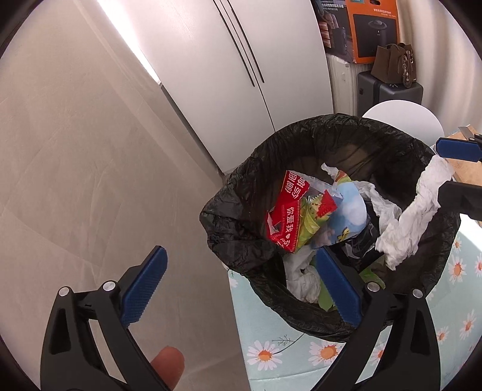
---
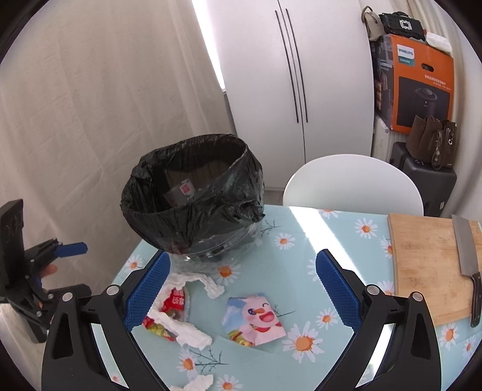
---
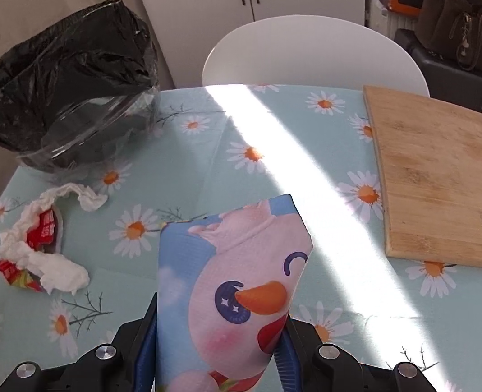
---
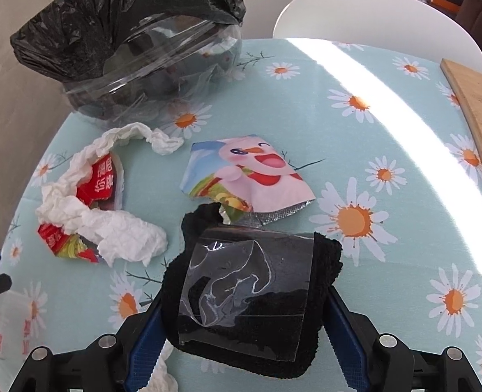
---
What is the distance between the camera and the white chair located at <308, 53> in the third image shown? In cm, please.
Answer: Roughly 42.1 centimetres.
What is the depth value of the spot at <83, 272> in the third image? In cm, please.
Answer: Maybe 24.3 centimetres.
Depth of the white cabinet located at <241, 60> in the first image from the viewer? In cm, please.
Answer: That's 84.0 centimetres.
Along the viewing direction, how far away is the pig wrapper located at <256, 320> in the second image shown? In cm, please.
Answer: Roughly 22.3 centimetres.
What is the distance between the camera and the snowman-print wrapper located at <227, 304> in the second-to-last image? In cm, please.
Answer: It's 8.4 centimetres away.
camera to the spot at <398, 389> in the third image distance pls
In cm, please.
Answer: Looks like 5.4 centimetres.
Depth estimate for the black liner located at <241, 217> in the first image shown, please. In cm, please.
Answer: Around 16.5 centimetres.
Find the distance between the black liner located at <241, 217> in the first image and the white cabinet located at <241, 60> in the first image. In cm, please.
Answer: Approximately 102.9 centimetres.
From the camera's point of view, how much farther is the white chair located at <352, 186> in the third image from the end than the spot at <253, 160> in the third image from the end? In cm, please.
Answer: Roughly 9.8 centimetres farther from the camera.
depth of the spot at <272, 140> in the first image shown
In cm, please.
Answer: Approximately 21.4 centimetres.
